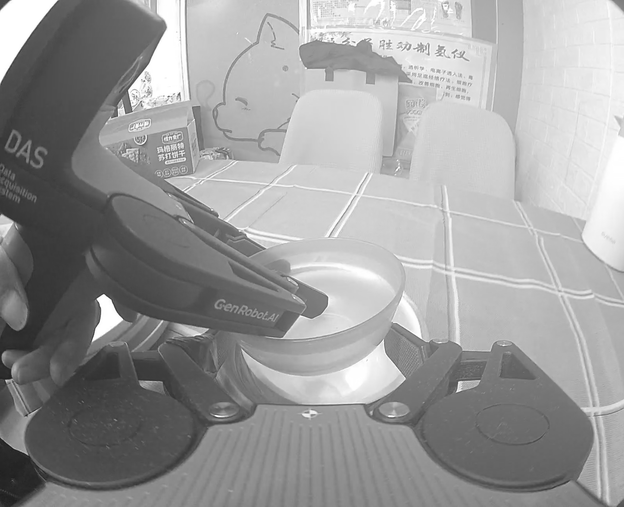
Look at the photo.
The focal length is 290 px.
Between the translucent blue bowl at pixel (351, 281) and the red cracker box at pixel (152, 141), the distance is 55.4 centimeters.
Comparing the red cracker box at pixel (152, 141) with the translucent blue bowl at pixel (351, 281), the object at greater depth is the red cracker box.
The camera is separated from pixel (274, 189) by 47.8 centimeters.
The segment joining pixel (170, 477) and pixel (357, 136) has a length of 96.0 centimeters.
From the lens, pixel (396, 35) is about 100.8 centimeters away.
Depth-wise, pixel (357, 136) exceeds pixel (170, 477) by 84.6 centimeters.
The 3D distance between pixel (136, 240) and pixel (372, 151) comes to 89.9 centimeters.
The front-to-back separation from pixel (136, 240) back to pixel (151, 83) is 155.1 centimeters.
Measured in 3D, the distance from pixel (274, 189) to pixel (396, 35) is 113.4 centimeters.
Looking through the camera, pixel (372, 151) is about 86.6 centimeters away.
